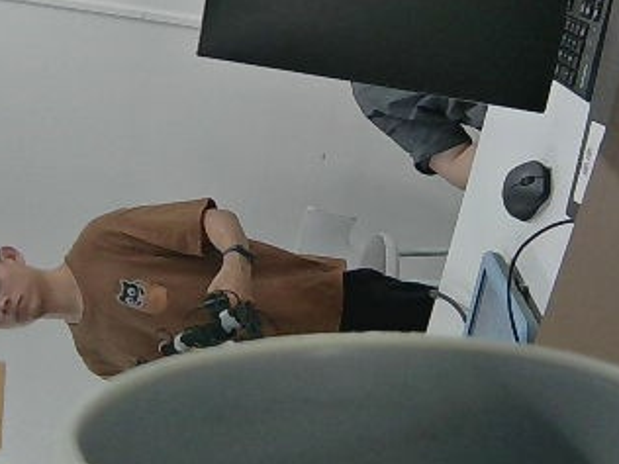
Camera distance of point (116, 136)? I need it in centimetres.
Depth: 279.6 centimetres.
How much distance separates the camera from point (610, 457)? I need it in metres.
0.148 metres.
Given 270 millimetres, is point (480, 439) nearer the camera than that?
yes
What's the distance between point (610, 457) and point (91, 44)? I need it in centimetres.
Around 267.4 centimetres, point to point.
